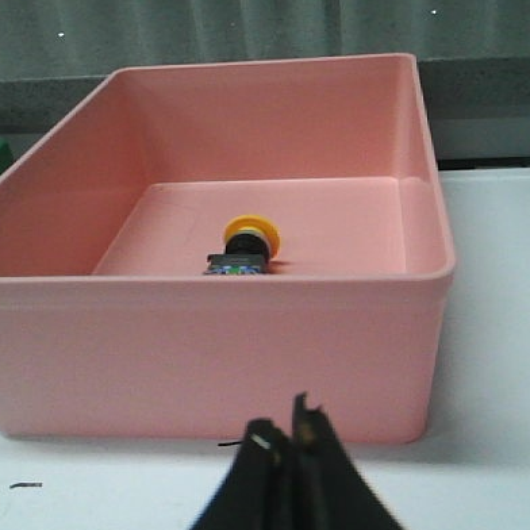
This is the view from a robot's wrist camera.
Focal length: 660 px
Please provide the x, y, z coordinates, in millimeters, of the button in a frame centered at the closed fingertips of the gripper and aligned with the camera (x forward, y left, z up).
308, 25, 57
